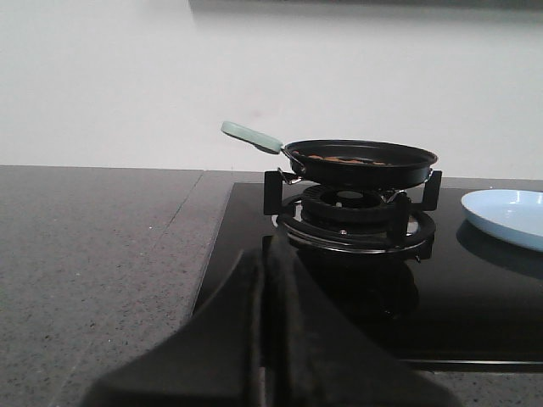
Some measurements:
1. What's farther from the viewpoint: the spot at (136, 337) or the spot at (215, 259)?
The spot at (215, 259)
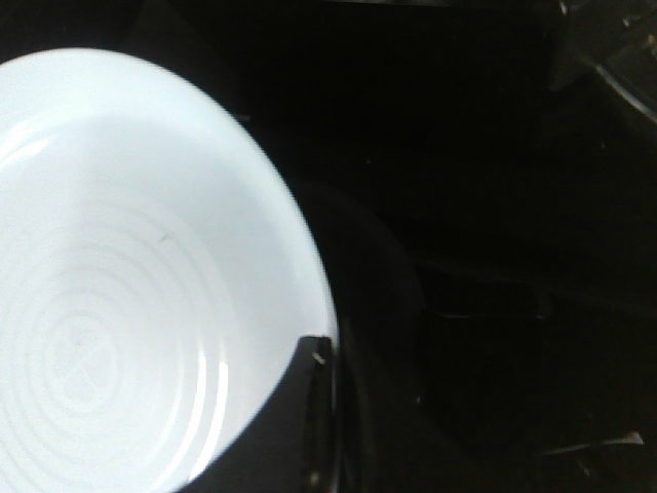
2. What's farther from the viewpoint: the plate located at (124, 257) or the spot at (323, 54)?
The spot at (323, 54)
